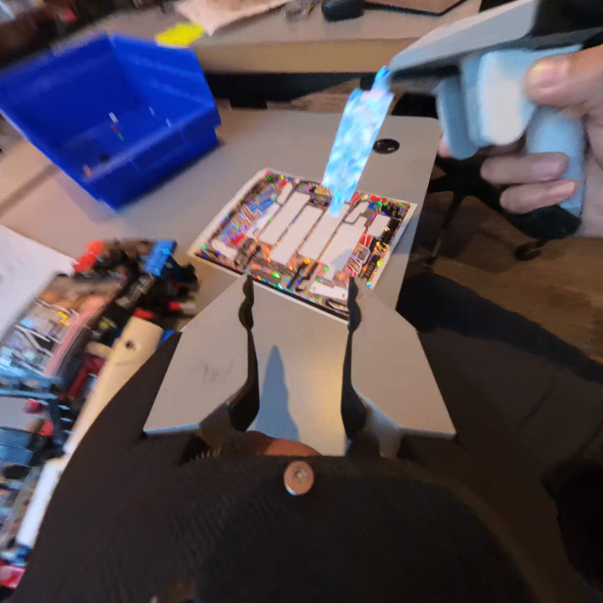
Now determine: the spot at (478, 428) or the spot at (135, 344), which is farther from the camera?
The spot at (135, 344).
Looking at this photo, what's the depth of the spot at (398, 77)?
5.9 inches.
What's the camera's distance to the spot at (597, 20)?
4.7 inches.
